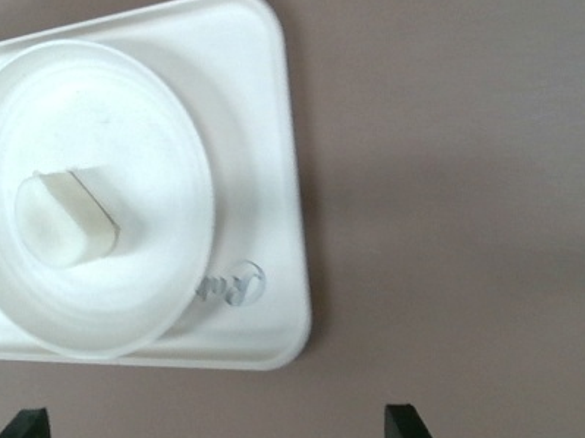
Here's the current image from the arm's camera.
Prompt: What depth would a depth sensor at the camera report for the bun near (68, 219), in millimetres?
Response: The camera is 333 mm from the bun near (68, 219).

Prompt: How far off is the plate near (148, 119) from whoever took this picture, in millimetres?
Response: Estimated at 345 mm.

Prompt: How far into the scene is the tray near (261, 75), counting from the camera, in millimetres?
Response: Its depth is about 321 mm.

